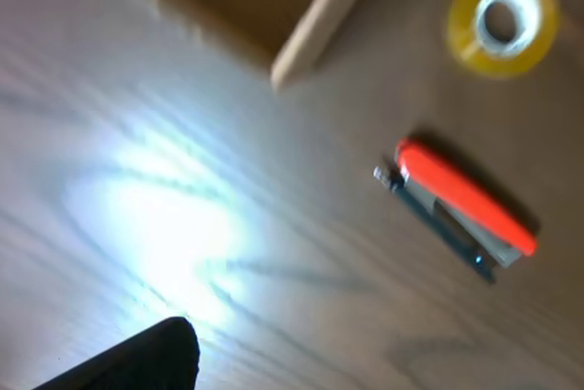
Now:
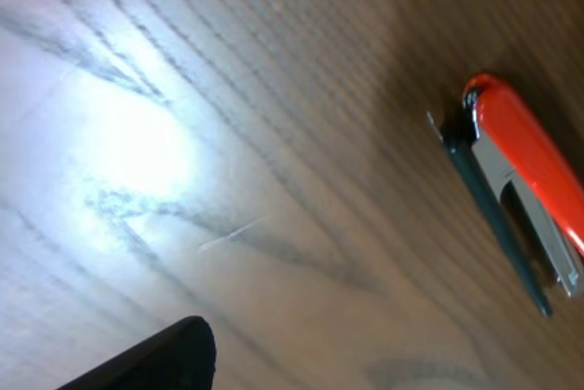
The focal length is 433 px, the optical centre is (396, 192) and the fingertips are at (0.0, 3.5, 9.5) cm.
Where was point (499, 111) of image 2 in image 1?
[413, 158]
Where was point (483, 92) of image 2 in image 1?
[402, 150]
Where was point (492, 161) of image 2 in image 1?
[422, 190]
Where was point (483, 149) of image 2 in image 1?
[412, 184]
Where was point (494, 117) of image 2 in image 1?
[411, 163]
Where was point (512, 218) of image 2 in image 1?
[449, 224]
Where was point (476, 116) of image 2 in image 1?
[402, 165]
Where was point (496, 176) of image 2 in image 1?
[428, 199]
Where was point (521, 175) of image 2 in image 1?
[438, 194]
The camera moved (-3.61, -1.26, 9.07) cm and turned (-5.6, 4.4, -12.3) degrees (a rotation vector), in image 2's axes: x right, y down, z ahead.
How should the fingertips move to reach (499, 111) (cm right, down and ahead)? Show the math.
Match in image 1: (413, 158)
Lens distortion: small
Without the rotation = (413, 158) rotated by (5.6, -4.4, 12.3) degrees = (391, 116)
Disparity in x = 391 − 499 = -108 px
Pixels from centre = 391 − 396 = -5 px
Depth = (focal length × move right − pixels from centre × move ahead) / disparity = (433 × (-3.61) − (-5) × 9.07) / (-108) = (-1563.13 − (-45.35)) / (-108) = -1517.78 / (-108) = 14.1 cm
Right of the camera = (x − centre x) × depth / focal length = (499 − 396) × 14.1 / 433 = 3.4 cm
Down from the camera = (y − centre y) × depth / focal length = (111 − 192) × 14.1 / 433 = -2.6 cm
Offset = (right, down, depth) − fingertips = (3.4, -2.6, 14.1) − (0.0, 3.5, 9.5) = (3.4, -6.1, 4.6) cm
Between the fingers? no
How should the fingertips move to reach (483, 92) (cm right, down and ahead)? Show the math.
Match in image 1: (402, 150)
Lens distortion: small
Without the rotation = (402, 150) rotated by (5.6, -4.4, 12.3) degrees = (382, 106)
Disparity in x = 382 − 483 = -101 px
Pixels from centre = 382 − 396 = -14 px
Depth = (focal length × move right − pixels from centre × move ahead) / disparity = (433 × (-3.61) − (-14) × 9.07) / (-101) = (-1563.13 − (-126.98)) / (-101) = -1436.15 / (-101) = 14.2 cm
Right of the camera = (x − centre x) × depth / focal length = (483 − 396) × 14.2 / 433 = 2.9 cm
Down from the camera = (y − centre y) × depth / focal length = (92 − 192) × 14.2 / 433 = -3.3 cm
Offset = (right, down, depth) − fingertips = (2.9, -3.3, 14.2) − (0.0, 3.5, 9.5) = (2.9, -6.8, 4.7) cm
Between the fingers? no
